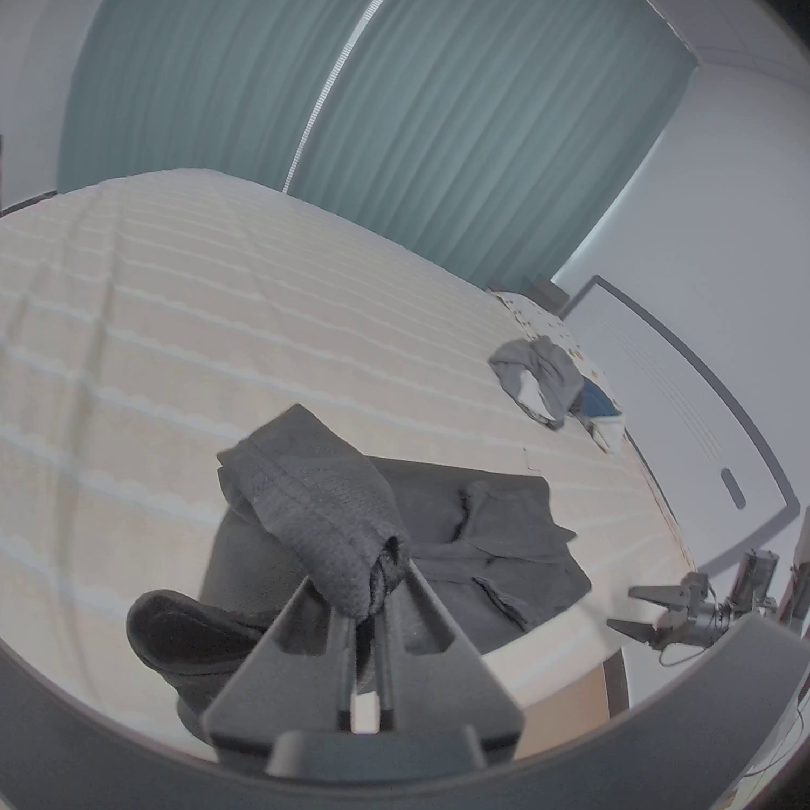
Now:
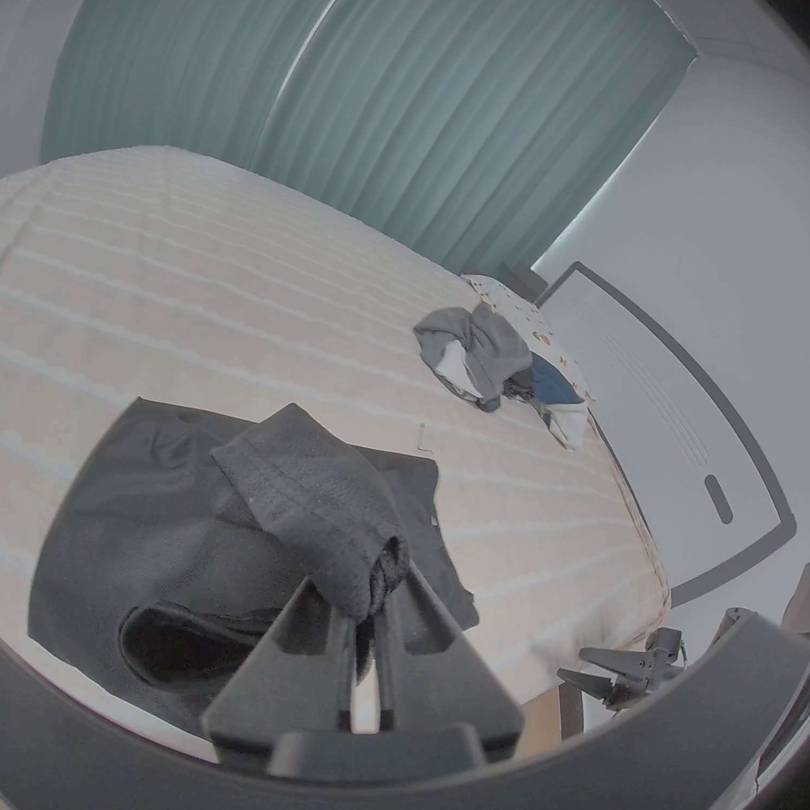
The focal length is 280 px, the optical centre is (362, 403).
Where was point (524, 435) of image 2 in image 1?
[579, 446]
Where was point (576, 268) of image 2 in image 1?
[596, 281]
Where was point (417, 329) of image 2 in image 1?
[492, 361]
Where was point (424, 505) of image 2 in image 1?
[545, 512]
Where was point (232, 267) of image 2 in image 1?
[349, 313]
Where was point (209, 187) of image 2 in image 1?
[274, 219]
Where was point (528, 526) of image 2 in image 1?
[598, 521]
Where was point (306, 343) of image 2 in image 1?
[434, 386]
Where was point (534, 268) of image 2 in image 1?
[554, 280]
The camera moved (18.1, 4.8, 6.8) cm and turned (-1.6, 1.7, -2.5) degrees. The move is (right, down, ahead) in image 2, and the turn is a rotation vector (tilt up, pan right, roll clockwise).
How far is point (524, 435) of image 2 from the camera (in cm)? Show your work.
Same point in image 1: (579, 446)
Lens distortion: too large to triangulate
Depth by eye ≈ 53.8 cm
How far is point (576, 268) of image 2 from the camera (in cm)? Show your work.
Same point in image 1: (596, 281)
Lens distortion: too large to triangulate
Depth by eye ≈ 114.9 cm
